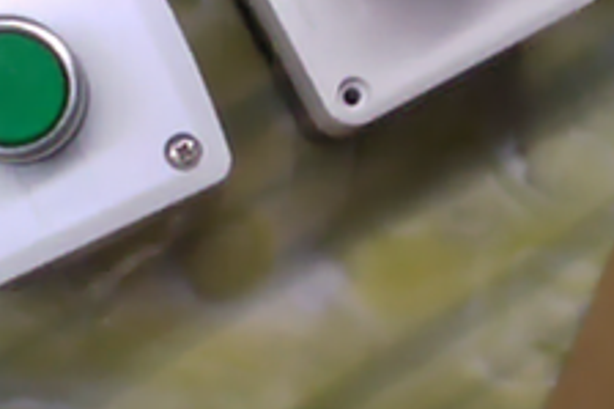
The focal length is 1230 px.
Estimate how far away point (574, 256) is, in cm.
35.1
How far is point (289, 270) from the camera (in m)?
0.341
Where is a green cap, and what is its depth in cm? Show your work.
Pixel: (4, 72)
Edge pixels: (8, 31), (8, 146)
Span in pixels = 146 - 31 = 115 px
Physical span ≈ 2.3 cm
Depth = focal length × physical span / span in pixels = 1230 × 2.3 / 115 = 24.6 cm
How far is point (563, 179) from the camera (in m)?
0.350
